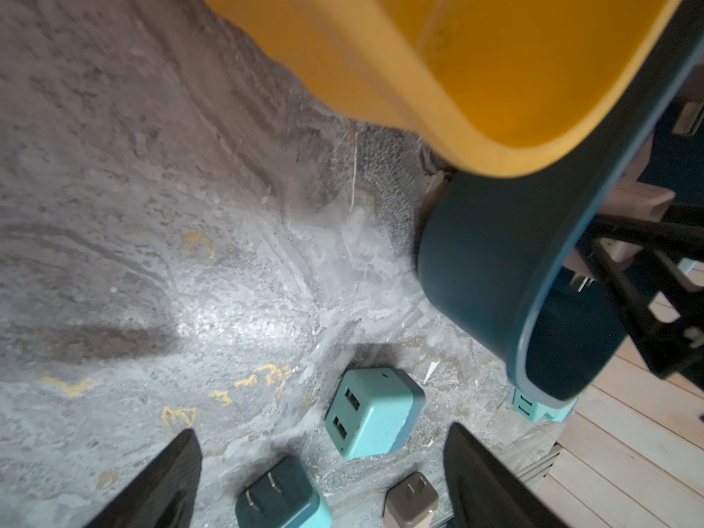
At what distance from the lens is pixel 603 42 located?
8.4 centimetres

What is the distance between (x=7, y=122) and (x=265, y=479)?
0.17 m

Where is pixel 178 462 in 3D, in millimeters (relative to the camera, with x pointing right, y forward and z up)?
(-47, 74, -50)

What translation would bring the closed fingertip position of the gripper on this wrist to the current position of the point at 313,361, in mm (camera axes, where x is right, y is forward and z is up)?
(-10, 56, 5)

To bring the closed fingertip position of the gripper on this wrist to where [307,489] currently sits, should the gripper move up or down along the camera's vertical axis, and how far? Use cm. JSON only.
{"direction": "down", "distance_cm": 5.8}

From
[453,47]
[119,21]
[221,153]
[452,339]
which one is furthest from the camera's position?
[452,339]

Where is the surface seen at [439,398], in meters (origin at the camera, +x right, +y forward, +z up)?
(0.070, 0.246, -0.102)

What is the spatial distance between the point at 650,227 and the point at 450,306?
0.377ft

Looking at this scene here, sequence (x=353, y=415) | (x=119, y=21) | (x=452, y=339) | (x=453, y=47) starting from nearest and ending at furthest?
(x=119, y=21) < (x=453, y=47) < (x=353, y=415) < (x=452, y=339)

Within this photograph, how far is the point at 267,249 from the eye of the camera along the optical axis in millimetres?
113

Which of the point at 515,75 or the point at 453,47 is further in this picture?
the point at 453,47

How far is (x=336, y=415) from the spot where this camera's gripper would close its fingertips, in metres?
0.07

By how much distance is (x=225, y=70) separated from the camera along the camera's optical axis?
0.278 ft

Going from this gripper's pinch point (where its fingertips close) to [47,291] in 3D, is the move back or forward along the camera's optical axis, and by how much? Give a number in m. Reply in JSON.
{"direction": "back", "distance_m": 0.017}

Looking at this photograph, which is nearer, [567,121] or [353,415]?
[567,121]

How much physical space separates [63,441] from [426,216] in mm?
173

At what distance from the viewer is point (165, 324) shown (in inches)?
3.92

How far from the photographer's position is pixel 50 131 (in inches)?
2.64

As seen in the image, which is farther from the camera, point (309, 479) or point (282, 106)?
point (309, 479)

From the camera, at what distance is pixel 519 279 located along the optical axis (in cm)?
11.1

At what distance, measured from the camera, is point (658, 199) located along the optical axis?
173 millimetres

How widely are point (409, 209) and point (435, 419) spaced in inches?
7.48

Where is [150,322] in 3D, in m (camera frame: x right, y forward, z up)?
(-0.071, 0.097, -0.019)

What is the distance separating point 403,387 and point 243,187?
0.430ft

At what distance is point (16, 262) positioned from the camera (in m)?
0.07

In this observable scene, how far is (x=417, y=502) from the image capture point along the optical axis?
0.25 meters

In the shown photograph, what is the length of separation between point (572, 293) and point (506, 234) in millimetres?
144
